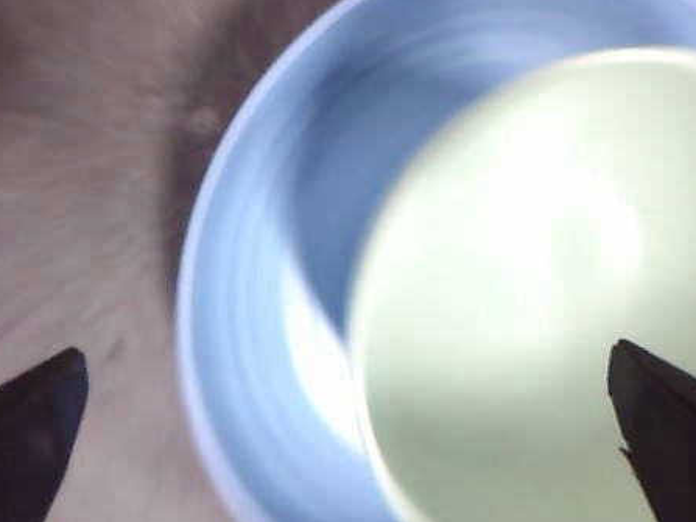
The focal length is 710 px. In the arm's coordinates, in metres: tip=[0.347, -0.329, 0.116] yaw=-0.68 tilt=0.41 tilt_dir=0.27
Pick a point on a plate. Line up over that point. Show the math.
Plate: pixel (254, 287)
Where the gripper would land: (285, 288)
Offset right in the picture ~ -0.010 m
Offset up in the picture ~ 0.001 m
Picture right, in the arm's axes = (cos(yaw), sin(yaw)) = (cos(-0.68), sin(-0.68)) = (0.778, -0.629)
Picture up, in the arm's axes = (-sin(yaw), cos(yaw)) = (0.629, 0.778)
Move = offset right * picture right + offset up * picture up = -0.010 * (0.778, -0.629) + 0.001 * (0.629, 0.778) = (-0.007, 0.007) m
Target = tip + move = (0.347, -0.329) + (-0.007, 0.007) = (0.340, -0.322) m
Length of the move = sqrt((-0.007)**2 + 0.007**2) = 0.010 m
Lined up before the move (within 0.02 m)? 0.010 < 0.02, so yes
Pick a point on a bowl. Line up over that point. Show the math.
Bowl: pixel (573, 303)
Where the gripper would land: (285, 288)
Offset right in the picture ~ 0.096 m
Offset up in the picture ~ -0.010 m
Picture right, in the arm's axes = (cos(yaw), sin(yaw)) = (cos(-0.68), sin(-0.68)) = (0.778, -0.629)
Picture up, in the arm's axes = (-sin(yaw), cos(yaw)) = (0.629, 0.778)
Move = offset right * picture right + offset up * picture up = 0.096 * (0.778, -0.629) + (-0.010) * (0.629, 0.778) = (0.068, -0.068) m
Target = tip + move = (0.347, -0.329) + (0.068, -0.068) = (0.415, -0.397) m
Length of the move = sqrt(0.068**2 + (-0.068)**2) = 0.096 m
Lined up before the move (within 0.02 m)? 0.096 >= 0.02, so no
